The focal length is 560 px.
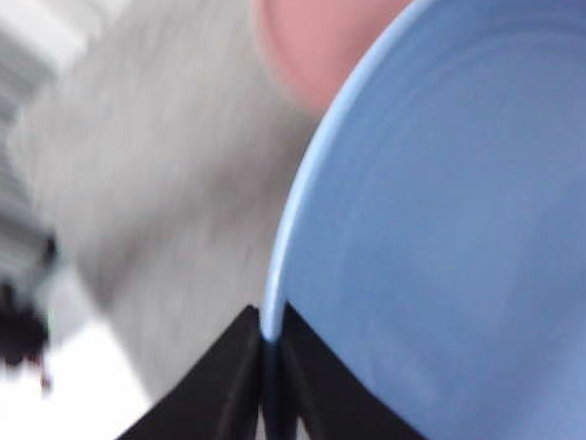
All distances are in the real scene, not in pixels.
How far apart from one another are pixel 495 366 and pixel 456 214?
51 millimetres

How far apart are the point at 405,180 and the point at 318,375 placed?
0.068 meters

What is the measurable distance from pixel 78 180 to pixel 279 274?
629mm

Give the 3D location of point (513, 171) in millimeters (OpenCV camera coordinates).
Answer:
(62, -14, 163)

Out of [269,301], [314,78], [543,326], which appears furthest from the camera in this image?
[314,78]

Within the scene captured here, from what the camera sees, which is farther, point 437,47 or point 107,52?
point 107,52

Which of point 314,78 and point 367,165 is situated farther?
point 314,78

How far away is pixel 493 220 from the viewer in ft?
0.538

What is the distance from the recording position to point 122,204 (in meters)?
0.625

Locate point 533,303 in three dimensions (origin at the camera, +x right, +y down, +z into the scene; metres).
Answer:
(0.073, 0.025, 0.178)

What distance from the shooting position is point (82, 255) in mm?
620

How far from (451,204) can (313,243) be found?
46 millimetres

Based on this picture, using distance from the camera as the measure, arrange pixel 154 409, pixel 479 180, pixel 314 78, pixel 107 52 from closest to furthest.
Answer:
pixel 154 409 < pixel 479 180 < pixel 314 78 < pixel 107 52

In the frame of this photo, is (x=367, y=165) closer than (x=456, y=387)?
Yes

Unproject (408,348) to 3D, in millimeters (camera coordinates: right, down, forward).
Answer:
(31, 34, 156)

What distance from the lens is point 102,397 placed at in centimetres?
52.7

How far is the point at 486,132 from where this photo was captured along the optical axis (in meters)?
0.154

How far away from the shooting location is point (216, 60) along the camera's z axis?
653mm

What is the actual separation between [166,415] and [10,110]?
5.253ft

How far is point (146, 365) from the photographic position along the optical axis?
0.521m

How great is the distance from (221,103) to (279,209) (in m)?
0.166

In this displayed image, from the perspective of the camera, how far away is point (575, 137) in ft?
0.556

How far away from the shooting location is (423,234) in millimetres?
153
